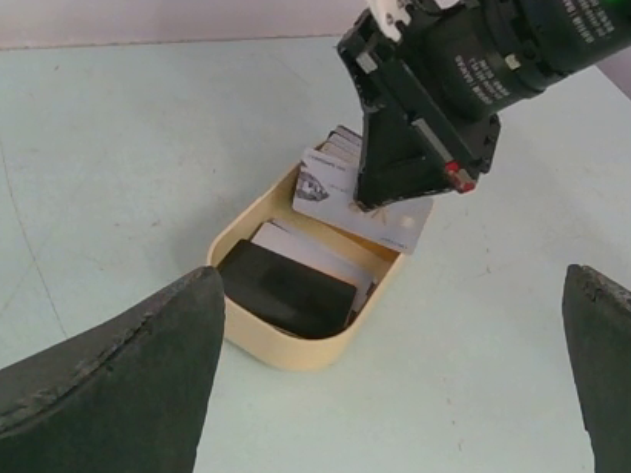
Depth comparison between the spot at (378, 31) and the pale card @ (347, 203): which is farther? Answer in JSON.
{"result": "pale card @ (347, 203)"}
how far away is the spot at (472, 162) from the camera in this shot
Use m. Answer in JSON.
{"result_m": 0.33}
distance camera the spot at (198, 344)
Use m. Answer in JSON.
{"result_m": 0.13}
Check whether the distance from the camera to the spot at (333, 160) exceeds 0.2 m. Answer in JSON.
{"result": true}
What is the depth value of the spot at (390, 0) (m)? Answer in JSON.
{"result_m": 0.31}
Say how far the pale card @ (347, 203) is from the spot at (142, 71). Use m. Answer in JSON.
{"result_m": 0.24}
